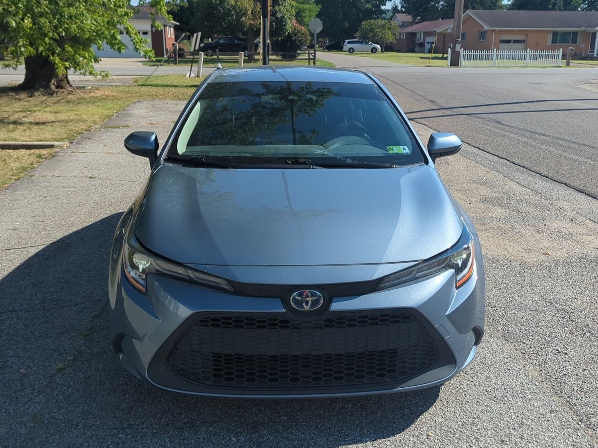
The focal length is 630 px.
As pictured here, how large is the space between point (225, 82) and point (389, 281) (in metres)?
2.71

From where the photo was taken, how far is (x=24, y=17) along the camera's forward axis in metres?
10.9

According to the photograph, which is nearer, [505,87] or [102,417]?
[102,417]

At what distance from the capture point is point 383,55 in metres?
61.9

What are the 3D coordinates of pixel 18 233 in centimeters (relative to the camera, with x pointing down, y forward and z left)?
(9, 601, 260)

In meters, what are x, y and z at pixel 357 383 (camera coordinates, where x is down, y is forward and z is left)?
(0.73, 2.87, -0.27)

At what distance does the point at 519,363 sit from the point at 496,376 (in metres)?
0.22

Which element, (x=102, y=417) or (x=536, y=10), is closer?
(x=102, y=417)

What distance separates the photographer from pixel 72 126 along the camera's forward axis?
1293 centimetres

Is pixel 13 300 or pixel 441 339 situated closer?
pixel 441 339

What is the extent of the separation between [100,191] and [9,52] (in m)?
5.58

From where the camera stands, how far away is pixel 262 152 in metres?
4.03

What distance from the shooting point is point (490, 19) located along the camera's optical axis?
62.2 metres

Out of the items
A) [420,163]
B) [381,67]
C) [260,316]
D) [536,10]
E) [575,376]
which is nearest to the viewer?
[260,316]

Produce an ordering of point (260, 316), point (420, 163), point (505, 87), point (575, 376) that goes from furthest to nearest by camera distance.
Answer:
point (505, 87) → point (420, 163) → point (575, 376) → point (260, 316)

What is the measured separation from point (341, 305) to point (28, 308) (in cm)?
258

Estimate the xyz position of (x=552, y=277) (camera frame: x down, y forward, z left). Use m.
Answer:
(0.42, 4.80, -1.97)

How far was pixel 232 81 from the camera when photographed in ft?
16.1

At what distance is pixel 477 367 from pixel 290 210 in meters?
1.40

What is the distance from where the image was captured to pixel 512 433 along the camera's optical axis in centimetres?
290

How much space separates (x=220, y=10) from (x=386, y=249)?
148 feet

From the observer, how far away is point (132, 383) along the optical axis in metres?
3.36

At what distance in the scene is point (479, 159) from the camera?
374 inches
